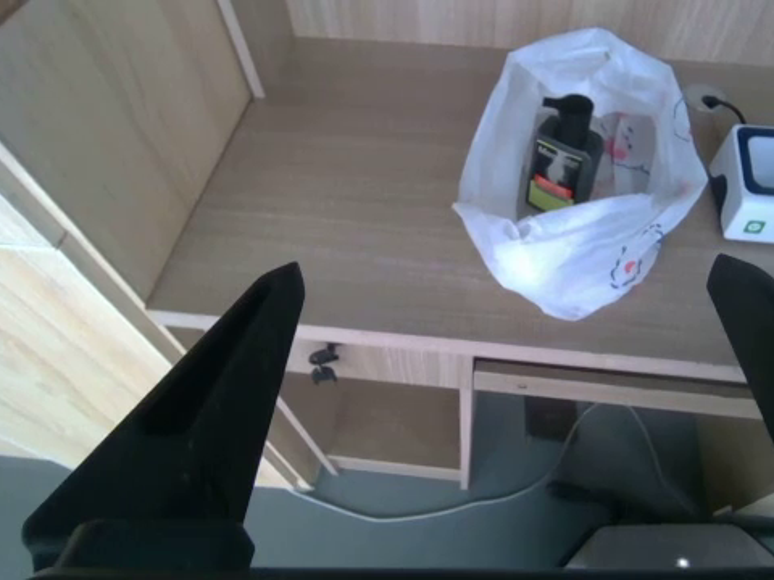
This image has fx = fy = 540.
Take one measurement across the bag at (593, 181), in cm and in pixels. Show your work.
Physical span ≈ 22.0 cm
Edge pixels: (483, 117), (673, 228)
Span in pixels = √((673 - 483)² + (228 - 117)²) = 220 px
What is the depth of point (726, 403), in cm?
58.6
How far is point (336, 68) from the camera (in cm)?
72.2
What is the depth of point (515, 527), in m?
1.048
